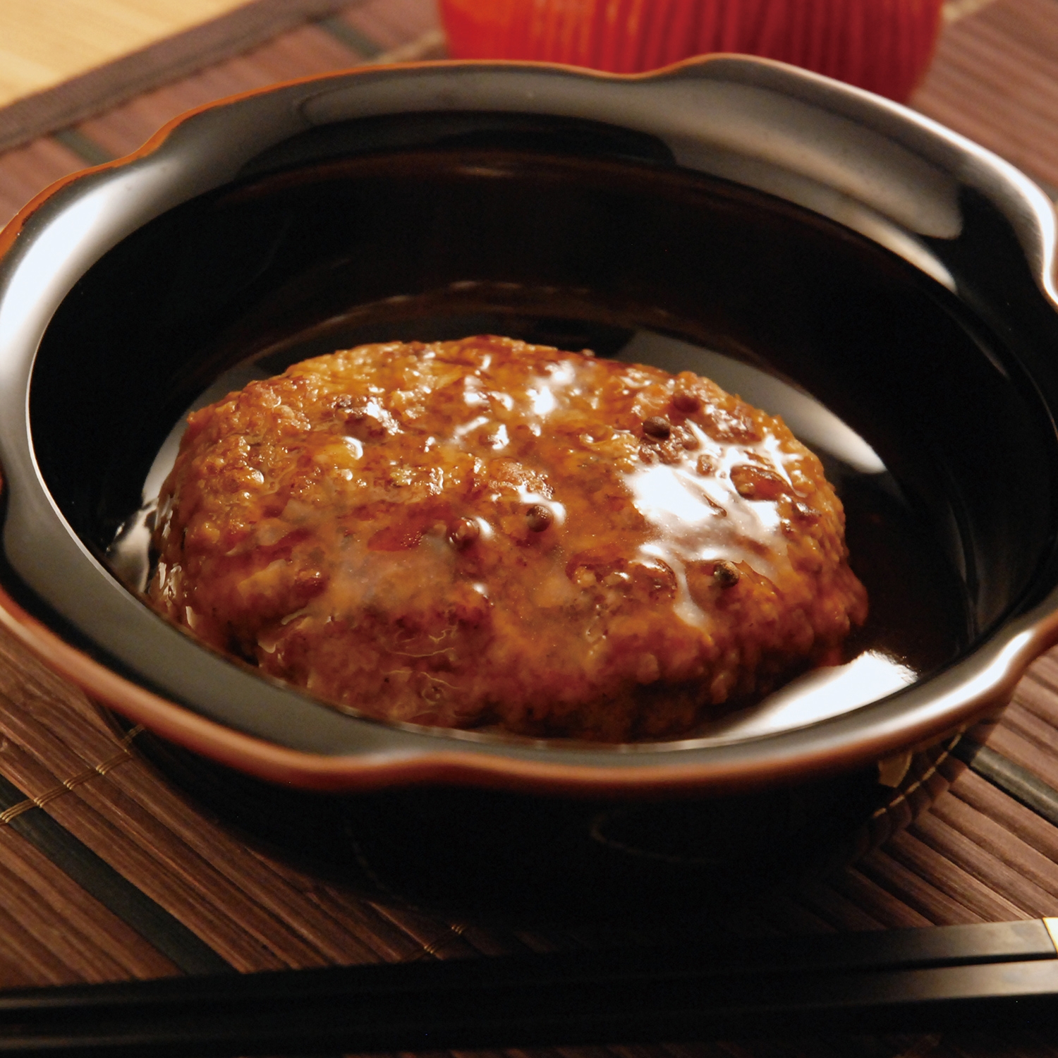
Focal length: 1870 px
- the browned meat patty at column 503, row 537 measured length: 0.103 metres
